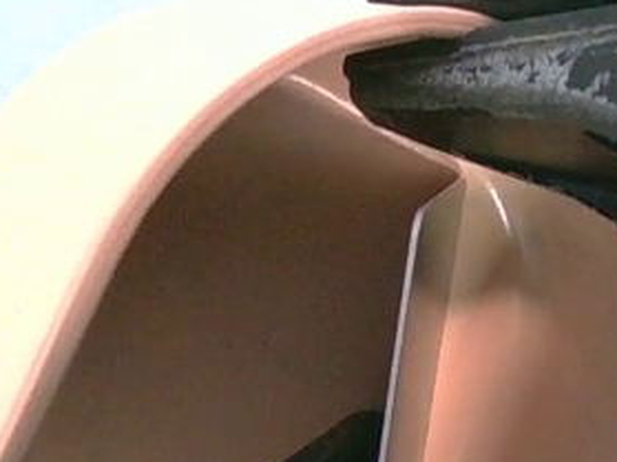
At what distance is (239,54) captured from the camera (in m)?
0.097

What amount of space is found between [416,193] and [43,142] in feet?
0.185

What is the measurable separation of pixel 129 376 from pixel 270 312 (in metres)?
0.021

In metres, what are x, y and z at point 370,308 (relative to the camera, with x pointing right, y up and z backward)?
(0.010, -0.012, -0.147)

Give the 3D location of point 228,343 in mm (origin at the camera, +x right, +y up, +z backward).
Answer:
(-10, -16, -139)

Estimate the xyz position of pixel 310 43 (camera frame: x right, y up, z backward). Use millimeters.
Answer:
(1, 18, -96)

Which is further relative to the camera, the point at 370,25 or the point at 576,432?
the point at 576,432

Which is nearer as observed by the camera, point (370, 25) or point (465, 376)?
point (370, 25)

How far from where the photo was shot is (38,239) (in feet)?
0.308

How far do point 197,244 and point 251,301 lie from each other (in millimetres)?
12

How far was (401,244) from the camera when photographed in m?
0.146

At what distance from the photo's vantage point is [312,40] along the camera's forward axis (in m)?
0.096

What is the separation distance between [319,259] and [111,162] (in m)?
0.055

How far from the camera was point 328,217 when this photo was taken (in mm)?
141

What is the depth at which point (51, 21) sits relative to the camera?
130 millimetres

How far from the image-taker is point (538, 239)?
147 millimetres

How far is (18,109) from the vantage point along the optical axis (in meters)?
0.121

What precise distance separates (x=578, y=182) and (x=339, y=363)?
0.183ft

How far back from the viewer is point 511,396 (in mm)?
150
